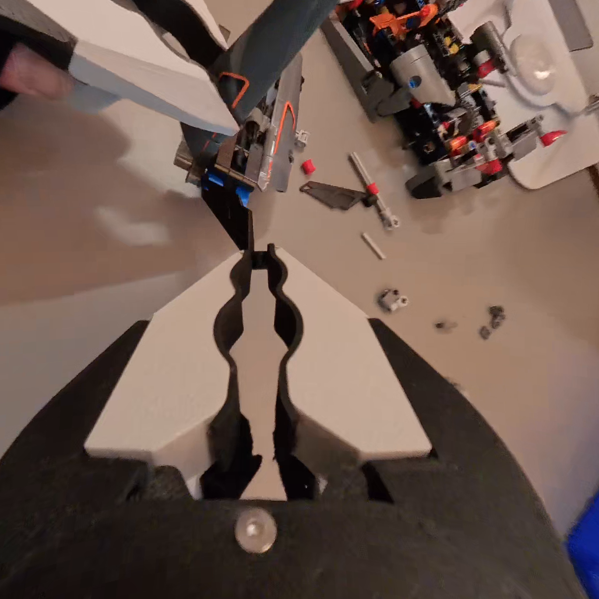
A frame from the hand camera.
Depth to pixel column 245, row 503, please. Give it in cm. 5.3 centimetres
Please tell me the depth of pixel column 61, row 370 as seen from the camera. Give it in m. 0.164 metres
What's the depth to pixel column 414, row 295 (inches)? 10.8 inches
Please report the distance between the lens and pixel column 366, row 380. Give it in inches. 3.2 inches
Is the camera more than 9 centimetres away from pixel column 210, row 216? yes
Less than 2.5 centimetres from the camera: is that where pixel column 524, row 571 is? no
